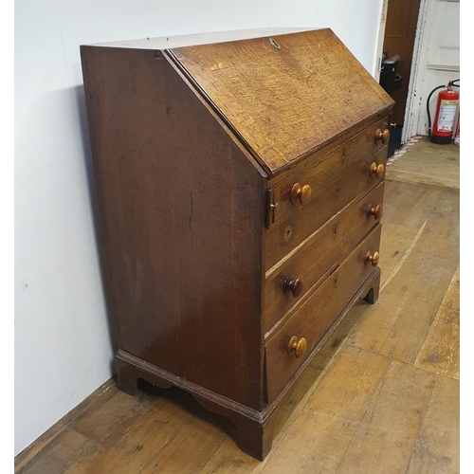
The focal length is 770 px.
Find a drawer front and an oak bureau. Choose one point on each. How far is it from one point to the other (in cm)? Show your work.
Drawer front: at (317, 314), depth ≈ 256.2 cm
Oak bureau: at (232, 210), depth ≈ 210.3 cm
Difference in the image plane ≈ 43.1 cm
Depth difference = 256.2 - 210.3 = 45.9 cm
Straight-line distance = √(difference in the image plane² + depth difference²) = √(43.1² + 45.9²) = 63.0 cm
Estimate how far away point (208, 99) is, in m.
2.036
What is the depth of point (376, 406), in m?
2.586
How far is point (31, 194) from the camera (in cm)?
224.1
